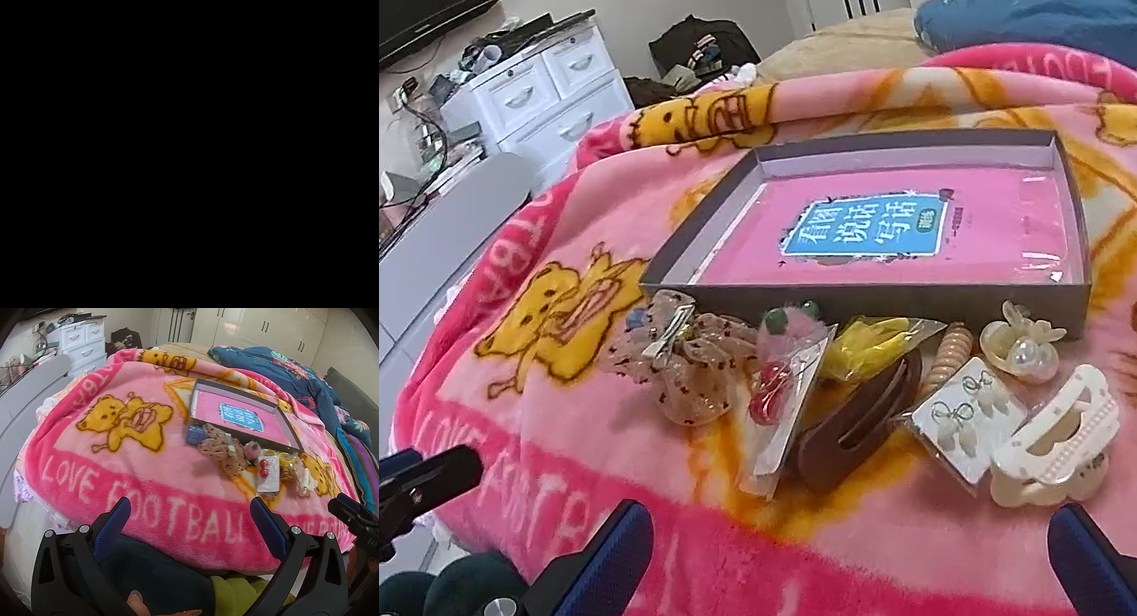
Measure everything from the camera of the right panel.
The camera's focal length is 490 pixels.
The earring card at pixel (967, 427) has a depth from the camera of 0.192 m.
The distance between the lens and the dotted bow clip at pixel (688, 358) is 0.278 m.
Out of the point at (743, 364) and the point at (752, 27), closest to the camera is the point at (743, 364).
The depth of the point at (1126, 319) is 0.232 m.
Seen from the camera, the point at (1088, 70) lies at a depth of 0.429 m.
